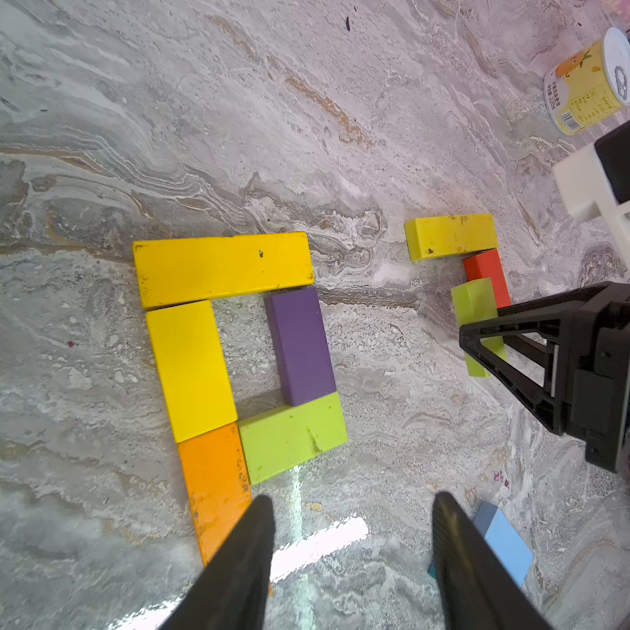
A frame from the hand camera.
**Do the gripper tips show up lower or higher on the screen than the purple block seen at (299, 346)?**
Lower.

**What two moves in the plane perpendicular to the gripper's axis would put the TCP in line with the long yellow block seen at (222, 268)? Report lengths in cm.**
6.8 cm left; 2.3 cm up.

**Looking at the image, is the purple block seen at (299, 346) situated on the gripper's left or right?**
Left.

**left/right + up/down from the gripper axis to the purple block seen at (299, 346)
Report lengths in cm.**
3.1 cm left; 2.1 cm down.

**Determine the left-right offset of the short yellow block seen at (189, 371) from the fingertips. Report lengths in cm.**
8.0 cm left.

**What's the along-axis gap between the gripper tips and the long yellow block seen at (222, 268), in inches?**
About 4.4 in.

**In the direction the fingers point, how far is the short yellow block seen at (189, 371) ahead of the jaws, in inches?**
About 3.1 in.

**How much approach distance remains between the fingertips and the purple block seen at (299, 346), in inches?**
About 4.3 in.

